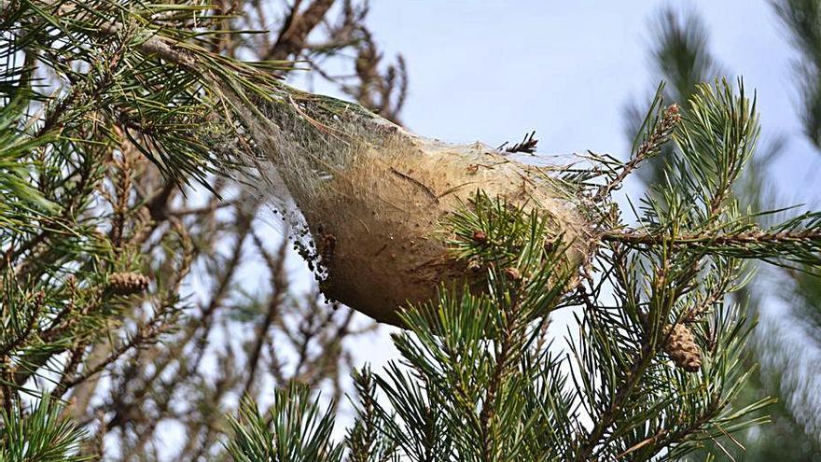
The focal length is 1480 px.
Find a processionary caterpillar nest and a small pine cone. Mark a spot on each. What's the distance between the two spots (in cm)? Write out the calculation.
Processionary caterpillar nest: at (393, 198), depth ≈ 113.8 cm
Small pine cone: at (683, 348), depth ≈ 99.7 cm
Offset in the image plane ≈ 22.3 cm
Depth offset = 113.8 - 99.7 = 14.1 cm
Straight-line distance = sqrt(offset in the image plane^2 + depth offset^2) = sqrt(22.3^2 + 14.1^2) = 26.4 cm
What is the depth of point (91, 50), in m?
1.091
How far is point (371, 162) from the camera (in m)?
1.152
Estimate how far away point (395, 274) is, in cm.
111.9
